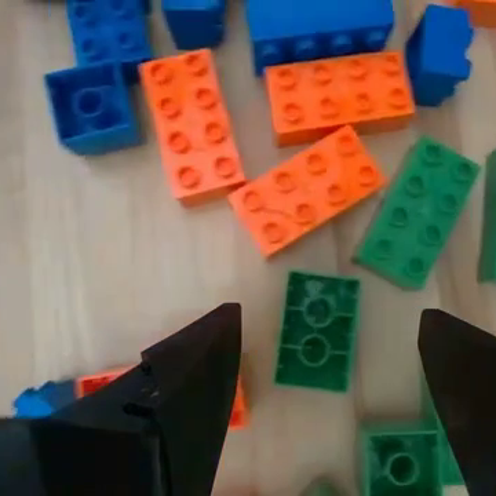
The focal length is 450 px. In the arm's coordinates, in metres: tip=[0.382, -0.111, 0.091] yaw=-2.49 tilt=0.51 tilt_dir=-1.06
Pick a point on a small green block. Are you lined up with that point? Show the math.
Small green block: at (318, 325)
Spot straight below the gripper: (308, 326)
Error right in the image ≈ 0.004 m
Error up in the image ≈ 0.000 m
Image right, in the arm's axes = (cos(yaw), sin(yaw)) = (cos(-2.49), sin(-2.49)) = (-0.795, -0.606)
Image up, in the arm's axes = (-sin(yaw), cos(yaw)) = (0.606, -0.795)
Move = error right × image right + error up × image up = 0.004 × (-0.795, -0.606) + 0.000 × (0.606, -0.795) = (-0.003, -0.002) m
New position = tip + move = (0.382, -0.111) + (-0.003, -0.002) = (0.379, -0.113) m
Length of the move = √((-0.003)² + (-0.002)²) = 0.004 m
Lined up (within 0.02 m)? 0.004 < 0.02, so yes
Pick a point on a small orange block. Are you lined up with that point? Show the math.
Small orange block: at (338, 91)
Spot straight below the gripper: (308, 326)
Error right in the image ≈ 0.013 m
Error up in the image ≈ 0.102 m
Image right, in the arm's axes = (cos(yaw), sin(yaw)) = (cos(-2.49), sin(-2.49)) = (-0.795, -0.606)
Image up, in the arm's axes = (-sin(yaw), cos(yaw)) = (0.606, -0.795)
Move = error right × image right + error up × image up = 0.013 × (-0.795, -0.606) + 0.102 × (0.606, -0.795) = (0.051, -0.089) m
New position = tip + move = (0.382, -0.111) + (0.051, -0.089) = (0.433, -0.200) m
Length of the move = √(0.051² + (-0.089)²) = 0.103 m
Lined up (within 0.02 m)? 0.103 ≥ 0.02, so no
